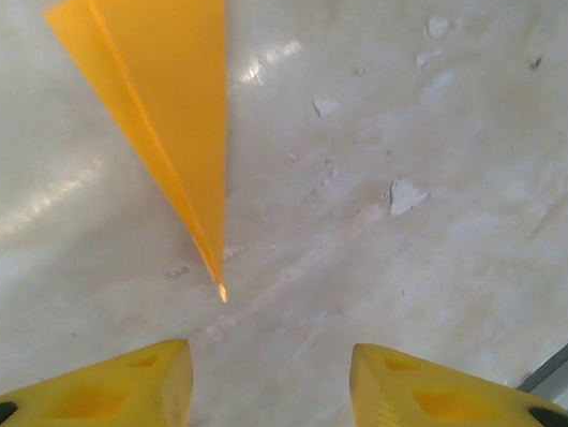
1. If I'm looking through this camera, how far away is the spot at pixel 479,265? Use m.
0.164 m
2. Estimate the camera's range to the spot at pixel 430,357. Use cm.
16.5 cm
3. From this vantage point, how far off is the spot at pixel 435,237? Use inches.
6.1 in
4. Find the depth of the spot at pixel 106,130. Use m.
0.116 m
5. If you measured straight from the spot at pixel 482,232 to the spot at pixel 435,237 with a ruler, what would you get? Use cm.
2.1 cm
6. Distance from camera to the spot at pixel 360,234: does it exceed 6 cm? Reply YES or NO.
YES
